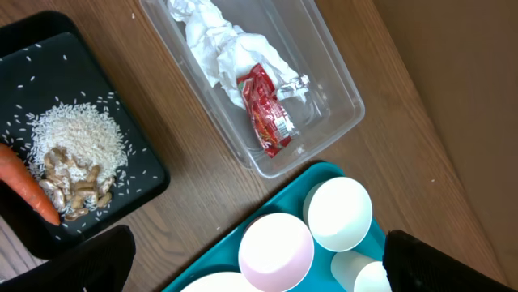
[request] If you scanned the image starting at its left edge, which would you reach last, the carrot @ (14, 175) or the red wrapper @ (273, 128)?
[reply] The red wrapper.
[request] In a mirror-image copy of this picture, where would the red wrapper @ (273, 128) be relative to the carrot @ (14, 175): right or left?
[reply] Left.
